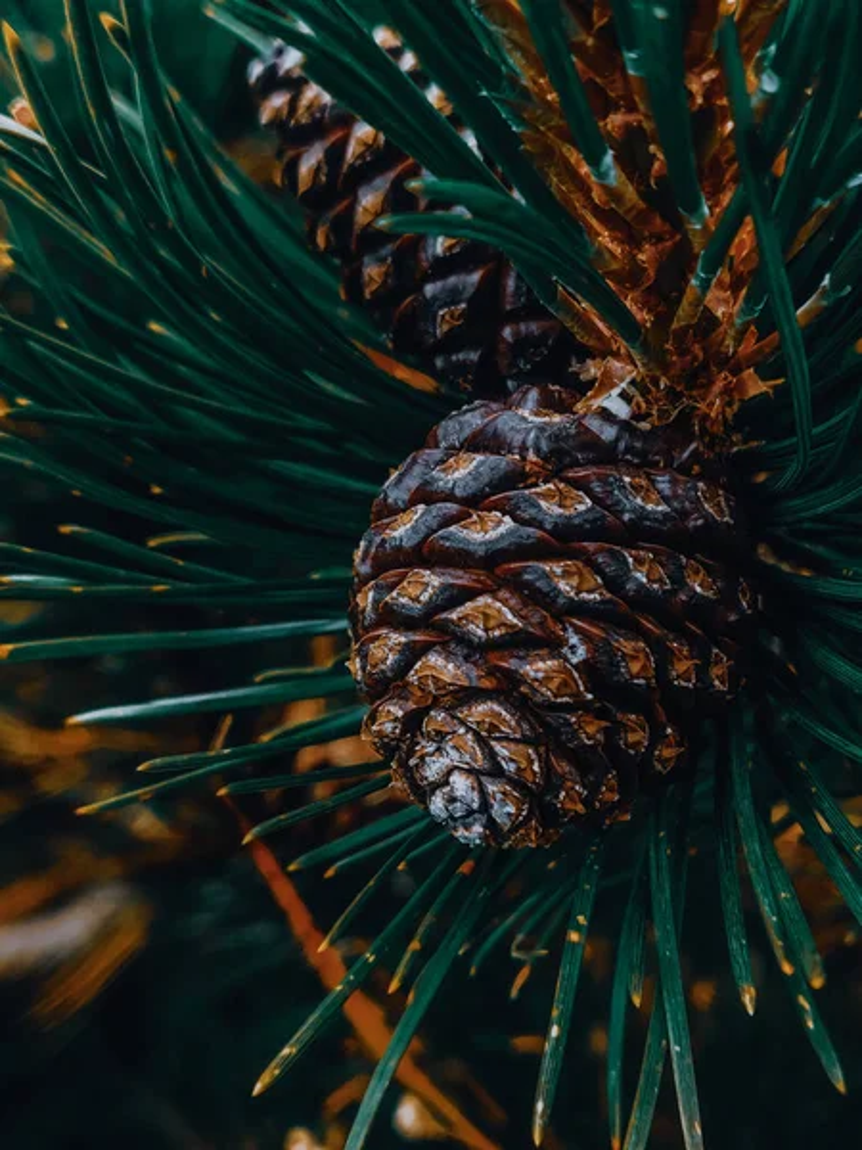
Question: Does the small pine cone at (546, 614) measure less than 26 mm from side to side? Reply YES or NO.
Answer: NO.

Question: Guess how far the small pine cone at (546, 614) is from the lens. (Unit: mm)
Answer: 171

